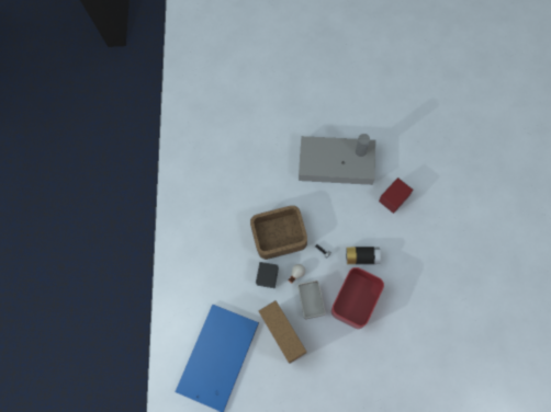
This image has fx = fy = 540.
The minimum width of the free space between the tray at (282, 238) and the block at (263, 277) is 1.2 centimetres.
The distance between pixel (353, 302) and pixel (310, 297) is 8.1 centimetres.
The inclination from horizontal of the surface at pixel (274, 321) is 0°.
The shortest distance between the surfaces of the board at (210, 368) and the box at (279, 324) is 1.0 centimetres.
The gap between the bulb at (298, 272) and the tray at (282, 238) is 2.6 centimetres.
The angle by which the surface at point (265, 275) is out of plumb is 90°.
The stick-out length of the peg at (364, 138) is 5.9 centimetres.
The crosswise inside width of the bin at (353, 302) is 6.3 centimetres.
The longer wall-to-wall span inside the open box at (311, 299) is 6.0 centimetres.
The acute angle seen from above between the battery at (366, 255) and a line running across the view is 0°.
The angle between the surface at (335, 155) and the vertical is 90°.
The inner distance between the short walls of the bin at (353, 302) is 9.0 centimetres.
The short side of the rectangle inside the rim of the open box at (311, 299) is 3.6 centimetres.
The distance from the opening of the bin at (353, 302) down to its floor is 4.9 centimetres.
